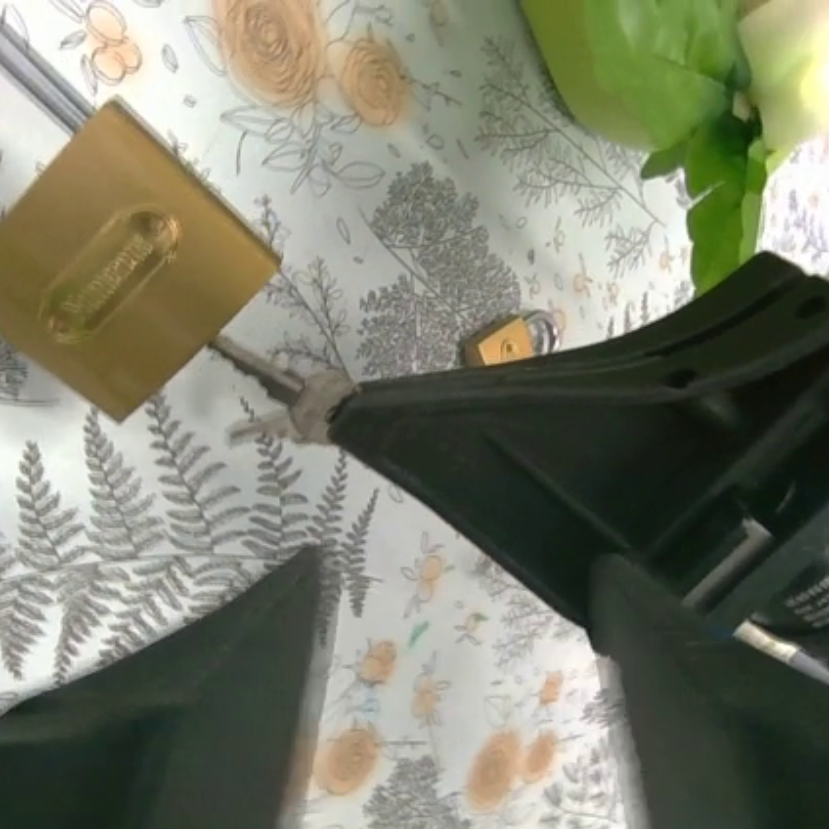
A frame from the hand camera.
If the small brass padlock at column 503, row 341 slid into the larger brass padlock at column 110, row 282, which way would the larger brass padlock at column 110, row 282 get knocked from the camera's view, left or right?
left
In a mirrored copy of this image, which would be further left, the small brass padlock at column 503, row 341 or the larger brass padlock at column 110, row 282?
the small brass padlock
